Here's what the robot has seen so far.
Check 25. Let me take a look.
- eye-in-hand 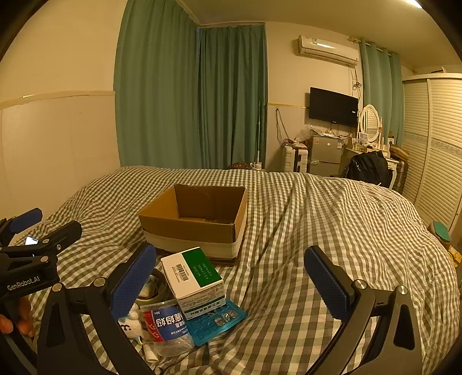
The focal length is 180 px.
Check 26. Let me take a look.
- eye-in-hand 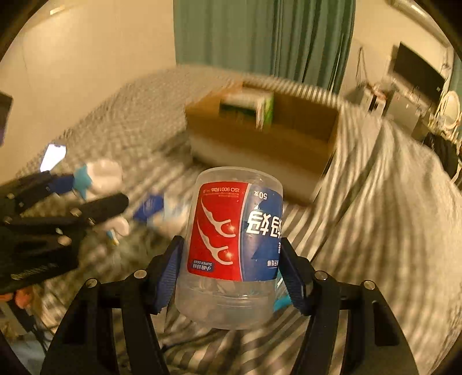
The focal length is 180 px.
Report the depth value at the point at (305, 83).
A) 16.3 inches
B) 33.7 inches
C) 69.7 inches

C

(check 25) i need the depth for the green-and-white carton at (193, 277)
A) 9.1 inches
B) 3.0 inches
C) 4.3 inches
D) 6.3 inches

A

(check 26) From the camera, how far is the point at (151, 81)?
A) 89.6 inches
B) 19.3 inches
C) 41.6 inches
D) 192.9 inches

B

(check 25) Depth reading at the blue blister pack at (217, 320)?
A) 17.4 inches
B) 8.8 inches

B

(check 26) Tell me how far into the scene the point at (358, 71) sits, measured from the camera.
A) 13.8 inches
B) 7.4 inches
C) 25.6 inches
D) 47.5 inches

D

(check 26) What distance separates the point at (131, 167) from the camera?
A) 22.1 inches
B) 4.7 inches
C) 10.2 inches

C

